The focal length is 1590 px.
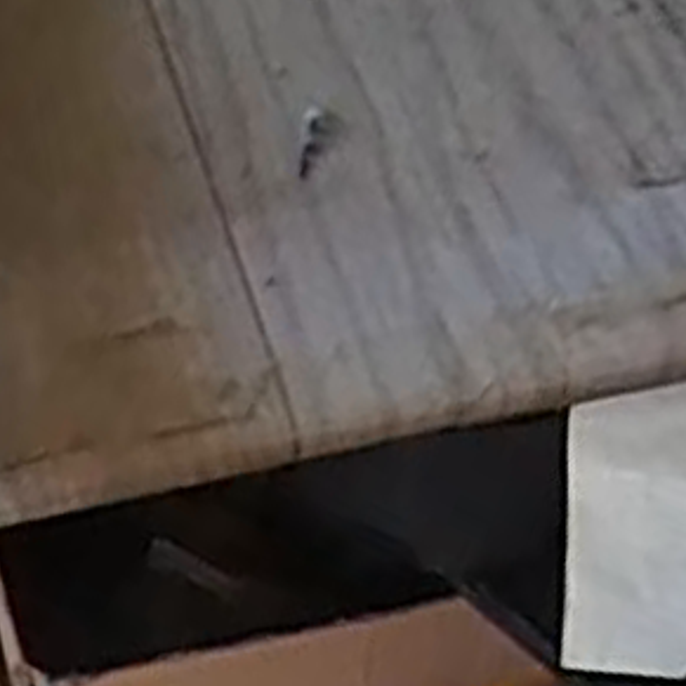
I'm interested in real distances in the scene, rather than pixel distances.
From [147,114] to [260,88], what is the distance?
2.2 cm

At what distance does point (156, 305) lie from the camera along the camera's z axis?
0.27 meters

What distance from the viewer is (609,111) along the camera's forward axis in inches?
11.84

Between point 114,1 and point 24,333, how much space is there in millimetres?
88

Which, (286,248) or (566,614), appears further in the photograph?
(566,614)

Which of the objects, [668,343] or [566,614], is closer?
[668,343]

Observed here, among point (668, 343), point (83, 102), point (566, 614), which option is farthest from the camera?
point (566, 614)

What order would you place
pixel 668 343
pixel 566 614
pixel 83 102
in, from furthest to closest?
pixel 566 614 → pixel 83 102 → pixel 668 343

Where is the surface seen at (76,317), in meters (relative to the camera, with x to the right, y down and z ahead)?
(-0.045, -0.004, 0.268)

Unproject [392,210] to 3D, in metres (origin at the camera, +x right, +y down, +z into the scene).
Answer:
(0.009, -0.024, 0.282)

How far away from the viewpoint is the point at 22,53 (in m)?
0.31

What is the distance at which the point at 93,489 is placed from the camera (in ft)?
0.82

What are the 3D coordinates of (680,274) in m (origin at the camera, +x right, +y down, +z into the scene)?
(0.058, -0.012, 0.275)

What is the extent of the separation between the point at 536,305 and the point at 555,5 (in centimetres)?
8.2

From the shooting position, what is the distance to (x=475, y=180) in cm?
28.9

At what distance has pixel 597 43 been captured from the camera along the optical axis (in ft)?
1.03

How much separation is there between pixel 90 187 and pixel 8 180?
0.02m

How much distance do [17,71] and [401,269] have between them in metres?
0.09

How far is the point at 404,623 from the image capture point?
0.75 metres

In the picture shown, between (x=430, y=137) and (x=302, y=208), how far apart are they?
0.03m

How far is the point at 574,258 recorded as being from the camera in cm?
27.7

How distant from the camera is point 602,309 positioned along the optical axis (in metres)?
0.27
